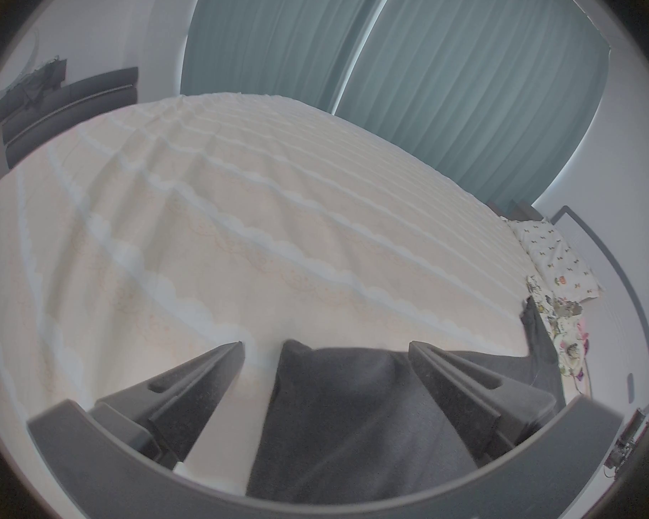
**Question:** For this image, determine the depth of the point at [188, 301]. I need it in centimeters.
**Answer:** 9.4 centimeters

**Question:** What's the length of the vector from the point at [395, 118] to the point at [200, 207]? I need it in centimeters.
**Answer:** 137.4 centimeters

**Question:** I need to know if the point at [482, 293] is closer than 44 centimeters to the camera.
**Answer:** yep

